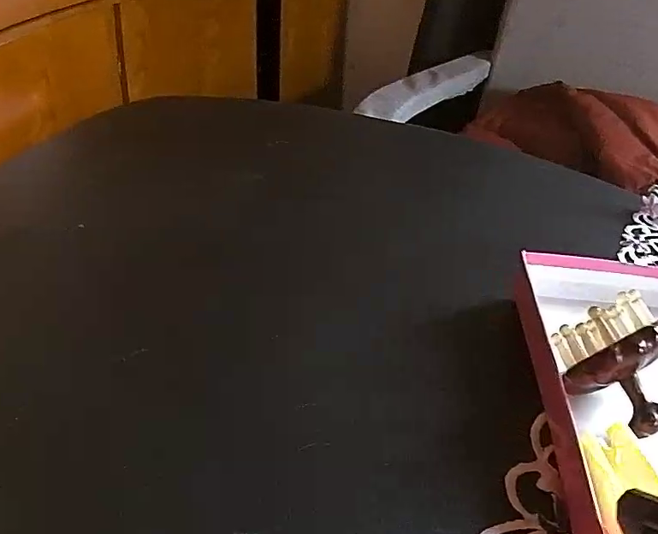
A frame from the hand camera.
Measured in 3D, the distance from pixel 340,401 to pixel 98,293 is 0.188 m.
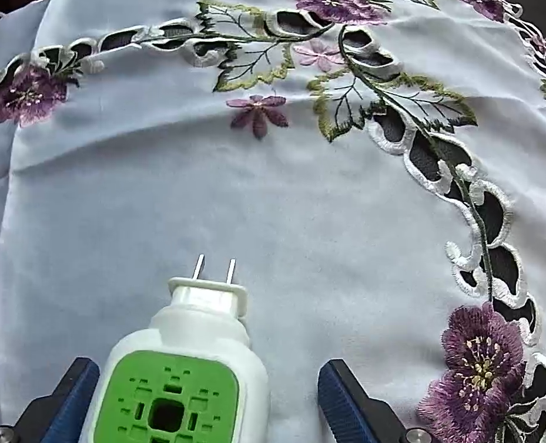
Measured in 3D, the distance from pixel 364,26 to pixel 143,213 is 0.176 m.
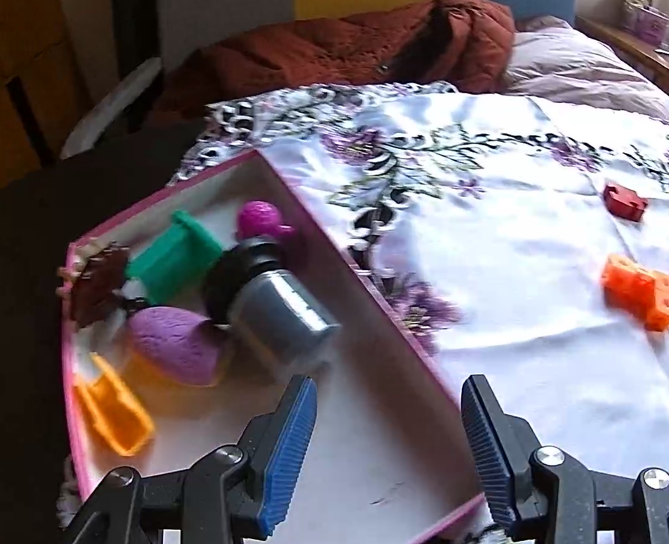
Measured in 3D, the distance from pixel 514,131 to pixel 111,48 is 1.375 m.
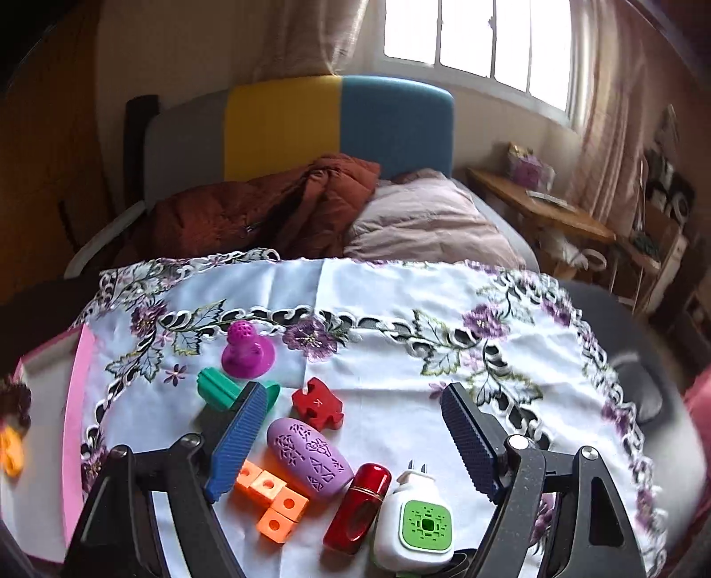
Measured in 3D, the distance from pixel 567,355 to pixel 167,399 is 0.465 m.
